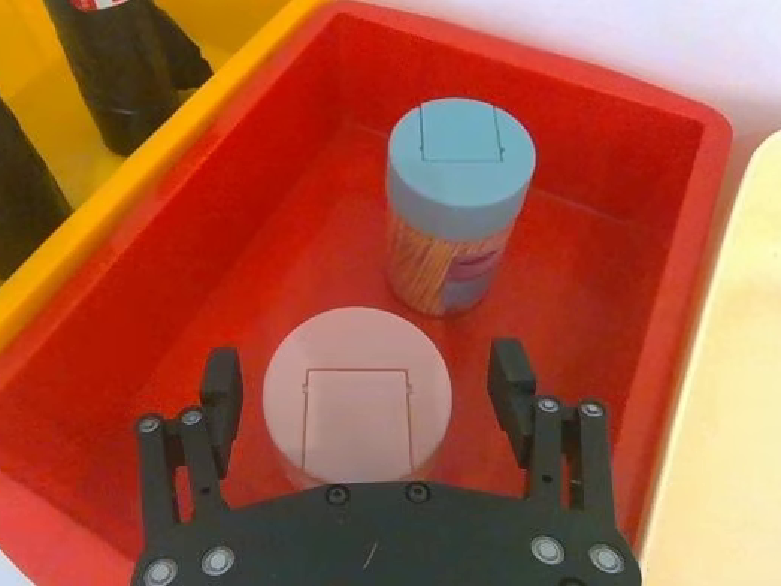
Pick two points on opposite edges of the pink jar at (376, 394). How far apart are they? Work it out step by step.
Actual span ~ 5.0 cm
Edge pixels: (263, 394), (451, 394)
Span in the image = 451 - 263 = 188 px
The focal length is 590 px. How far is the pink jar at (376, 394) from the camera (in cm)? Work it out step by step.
Depth = focal length * actual span / span in the image = 590 * 5.0 / 188 = 15.7 cm
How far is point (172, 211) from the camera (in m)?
0.212
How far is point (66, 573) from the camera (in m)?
0.142
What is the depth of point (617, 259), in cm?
26.5
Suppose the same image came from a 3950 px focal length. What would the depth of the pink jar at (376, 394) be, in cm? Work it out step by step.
Depth = focal length * actual span / span in the image = 3950 * 5.0 / 188 = 105.1 cm
